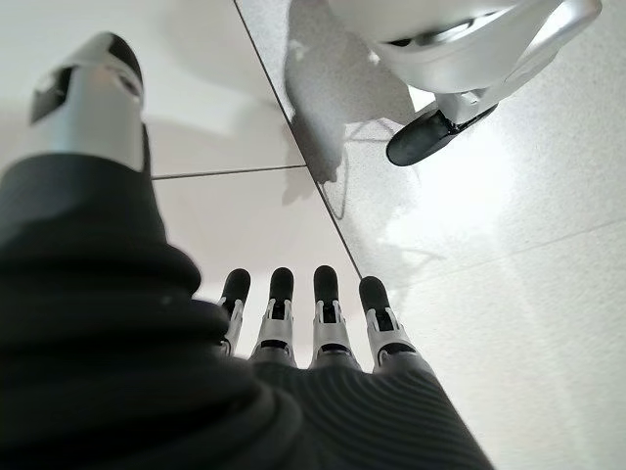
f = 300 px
(1) Determine the distance from the point at 263,246 to the point at 555,392. I need it in cm. Roughly is fine.
Solution: Close to 67 cm.
(2) Please report the distance between the lens and the point at 263,246. I need it in cm. Roughly is fine.
Solution: The depth is 30 cm.
(3) Quick one: depth of the point at 282,206? I need it in cm. Roughly is fine.
Solution: 38 cm, roughly.
(4) How much distance separates the camera from the point at 561,306? I need it in cm. Roughly is fine.
Solution: 56 cm or so.
(5) If I'm looking through this camera, how far away is the point at 555,392? I need it in cm. Roughly is fine.
Solution: 59 cm.
(6) Guess how far the point at 603,36 is from the lens. I need it in cm. Roughly is fine.
Solution: Close to 48 cm.
(7) does the point at 388,182 sit further than 20 cm away from the lens
Return a boolean.
Solution: true
(8) How far away does the point at 353,234 sit from the point where this was shot? I need it in cm. Roughly is fine.
Solution: 63 cm or so.
